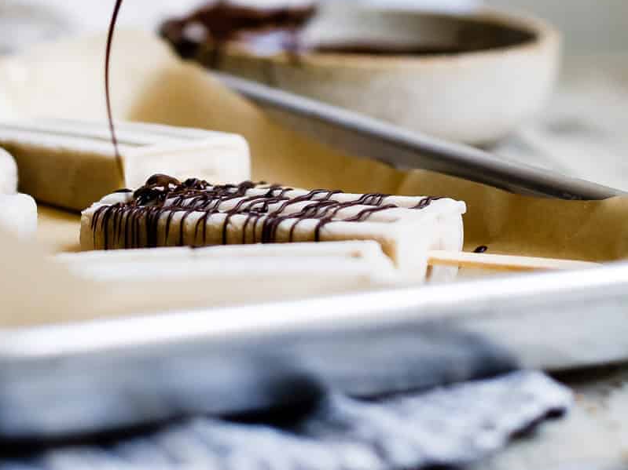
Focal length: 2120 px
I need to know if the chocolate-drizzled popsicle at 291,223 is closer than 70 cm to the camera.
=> Yes
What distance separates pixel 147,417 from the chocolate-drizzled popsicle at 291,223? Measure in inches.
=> 4.2 in
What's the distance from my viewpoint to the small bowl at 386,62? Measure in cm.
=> 74.5 cm
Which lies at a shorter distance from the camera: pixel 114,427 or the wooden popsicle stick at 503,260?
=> Pixel 114,427
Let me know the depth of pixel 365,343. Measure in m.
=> 0.480 m
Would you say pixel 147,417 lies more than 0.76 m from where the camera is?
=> No
